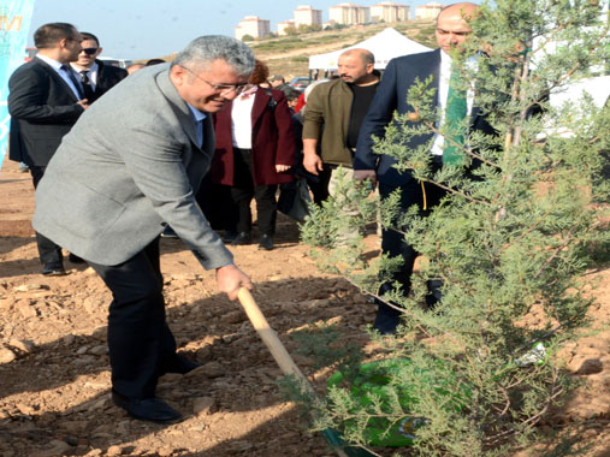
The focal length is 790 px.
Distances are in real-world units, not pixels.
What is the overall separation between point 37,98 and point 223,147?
178cm

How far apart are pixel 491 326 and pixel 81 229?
1.83 m

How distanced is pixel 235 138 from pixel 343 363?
4.56m

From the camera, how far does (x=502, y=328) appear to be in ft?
7.78

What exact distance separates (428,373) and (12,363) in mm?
2812

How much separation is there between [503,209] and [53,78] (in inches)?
169

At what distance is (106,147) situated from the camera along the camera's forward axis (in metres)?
3.24

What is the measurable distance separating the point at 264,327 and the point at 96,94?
4.07 meters

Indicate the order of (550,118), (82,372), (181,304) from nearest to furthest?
(550,118) < (82,372) < (181,304)

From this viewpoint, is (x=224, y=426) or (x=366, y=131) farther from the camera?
(x=366, y=131)

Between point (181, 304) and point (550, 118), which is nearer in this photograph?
point (550, 118)

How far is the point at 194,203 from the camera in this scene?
315cm

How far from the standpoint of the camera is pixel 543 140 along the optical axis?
2695 mm

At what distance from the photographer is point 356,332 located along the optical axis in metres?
4.87

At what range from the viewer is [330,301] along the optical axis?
18.2ft

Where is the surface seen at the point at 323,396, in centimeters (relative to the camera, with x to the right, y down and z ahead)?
(8, 77, 365)

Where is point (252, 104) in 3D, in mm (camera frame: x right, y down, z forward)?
(-462, -1091, 7009)

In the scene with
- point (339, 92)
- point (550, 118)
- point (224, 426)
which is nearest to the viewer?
point (550, 118)

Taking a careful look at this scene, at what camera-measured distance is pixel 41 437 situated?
3.54 metres

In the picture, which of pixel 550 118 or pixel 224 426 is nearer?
pixel 550 118

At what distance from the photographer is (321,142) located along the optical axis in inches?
270

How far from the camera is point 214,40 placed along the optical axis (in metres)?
2.97

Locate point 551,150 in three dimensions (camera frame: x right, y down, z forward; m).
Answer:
(0.76, -0.24, 2.41)
